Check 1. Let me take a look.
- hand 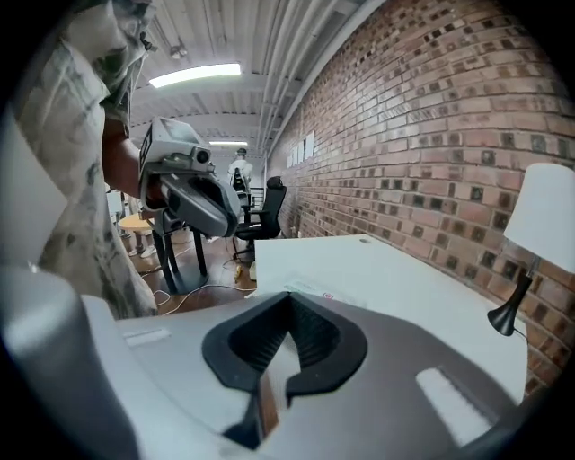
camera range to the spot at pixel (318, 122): 1158 mm
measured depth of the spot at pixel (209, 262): 1573 mm
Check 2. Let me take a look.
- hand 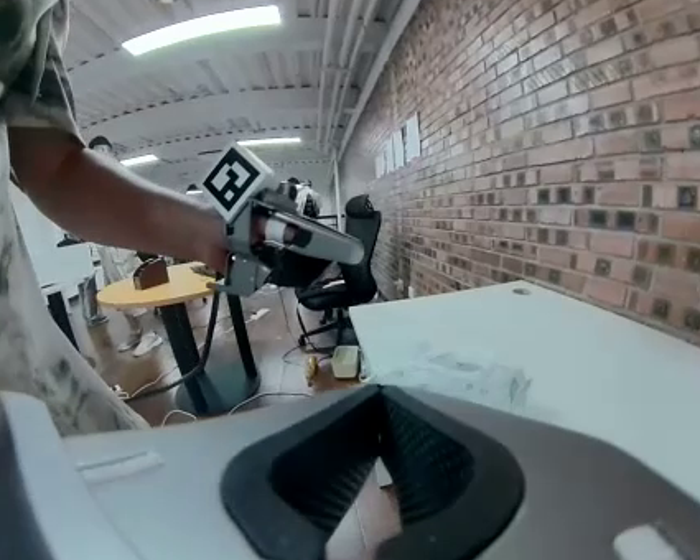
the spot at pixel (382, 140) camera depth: 2111 mm
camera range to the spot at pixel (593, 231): 437 mm
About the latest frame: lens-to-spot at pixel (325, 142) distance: 4246 mm
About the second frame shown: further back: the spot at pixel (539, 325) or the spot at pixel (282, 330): the spot at pixel (282, 330)
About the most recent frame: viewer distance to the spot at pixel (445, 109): 1017 mm
